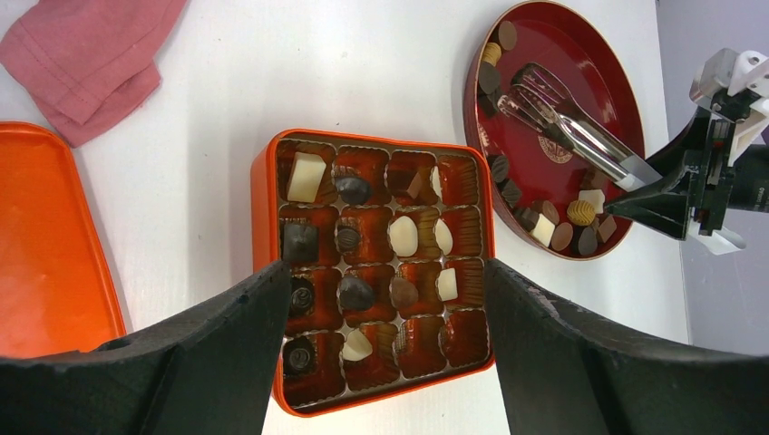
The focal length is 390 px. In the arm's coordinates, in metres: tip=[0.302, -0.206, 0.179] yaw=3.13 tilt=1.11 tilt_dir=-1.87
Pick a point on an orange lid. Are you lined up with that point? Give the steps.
Orange lid: pixel (60, 308)
Spot straight below the gripper: (276, 273)
Gap right in the image: about -0.126 m
Gap up in the image: about -0.019 m
Image right, in the arm's axes = (cos(yaw), sin(yaw)) = (cos(3.13), sin(3.13)) = (-1.000, 0.012)
Image up, in the arm's axes = (-sin(yaw), cos(yaw)) = (-0.012, -1.000)
Move = gap right * image right + gap up * image up = -0.126 * (-1.000, 0.012) + (-0.019) * (-0.012, -1.000) = (0.126, 0.017) m
New position = tip + move = (0.302, -0.206) + (0.126, 0.017) = (0.428, -0.189) m
Length of the move = sqrt(0.126^2 + 0.017^2) = 0.127 m
Lined up (within 0.02 m)? 0.127 >= 0.02, so no
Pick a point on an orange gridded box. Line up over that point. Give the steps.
Orange gridded box: pixel (428, 337)
Spot straight below the gripper: (276, 273)
Gap right in the image: about 0.108 m
Gap up in the image: about -0.050 m
Image right, in the arm's axes = (cos(yaw), sin(yaw)) = (cos(3.13), sin(3.13)) = (-1.000, 0.012)
Image up, in the arm's axes = (-sin(yaw), cos(yaw)) = (-0.012, -1.000)
Move = gap right * image right + gap up * image up = 0.108 * (-1.000, 0.012) + (-0.050) * (-0.012, -1.000) = (-0.107, 0.051) m
New position = tip + move = (0.302, -0.206) + (-0.107, 0.051) = (0.195, -0.155) m
Length of the move = sqrt((-0.107)^2 + 0.051^2) = 0.119 m
Already lined up (within 0.02 m)? 0.119 >= 0.02, so no
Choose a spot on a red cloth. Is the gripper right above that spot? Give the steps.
Red cloth: pixel (81, 44)
Spot straight below the gripper: (276, 273)
Gap right in the image: about -0.123 m
Gap up in the image: about 0.128 m
Image right, in the arm's axes = (cos(yaw), sin(yaw)) = (cos(3.13), sin(3.13)) = (-1.000, 0.012)
Image up, in the arm's axes = (-sin(yaw), cos(yaw)) = (-0.012, -1.000)
Move = gap right * image right + gap up * image up = -0.123 * (-1.000, 0.012) + 0.128 * (-0.012, -1.000) = (0.121, -0.129) m
New position = tip + move = (0.302, -0.206) + (0.121, -0.129) = (0.423, -0.335) m
Length of the move = sqrt(0.121^2 + (-0.129)^2) = 0.177 m
Lined up (within 0.02 m)? 0.177 >= 0.02, so no
